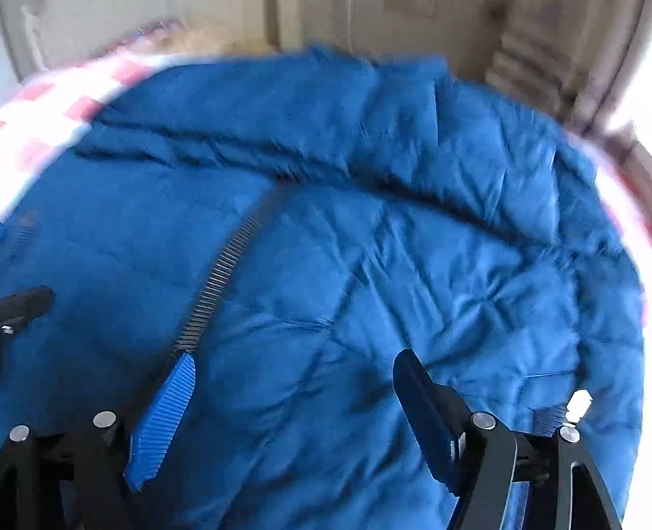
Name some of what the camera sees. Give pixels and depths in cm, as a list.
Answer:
- jacket [343,268]: 15.3 cm

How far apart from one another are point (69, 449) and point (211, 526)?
0.065 meters

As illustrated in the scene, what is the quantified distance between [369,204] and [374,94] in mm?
102

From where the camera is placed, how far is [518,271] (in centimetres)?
15.7

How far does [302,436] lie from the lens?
108 mm

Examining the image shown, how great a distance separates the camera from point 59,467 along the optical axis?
45 millimetres

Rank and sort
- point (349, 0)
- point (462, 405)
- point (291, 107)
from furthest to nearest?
1. point (349, 0)
2. point (291, 107)
3. point (462, 405)

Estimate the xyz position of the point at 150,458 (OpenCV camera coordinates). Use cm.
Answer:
(-4.4, 5.0, 6.3)

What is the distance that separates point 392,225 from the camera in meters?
0.170

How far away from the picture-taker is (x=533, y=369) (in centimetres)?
12.8

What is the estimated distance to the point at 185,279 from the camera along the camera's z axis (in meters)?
0.152

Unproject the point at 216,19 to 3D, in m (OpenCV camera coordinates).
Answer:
(-0.361, -0.891, 0.860)

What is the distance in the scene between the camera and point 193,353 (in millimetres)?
128

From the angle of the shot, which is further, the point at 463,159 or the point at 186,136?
the point at 186,136

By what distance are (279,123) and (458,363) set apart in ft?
0.584

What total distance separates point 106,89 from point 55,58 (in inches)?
57.35

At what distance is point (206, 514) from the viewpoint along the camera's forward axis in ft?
0.283

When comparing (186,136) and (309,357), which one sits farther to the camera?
(186,136)
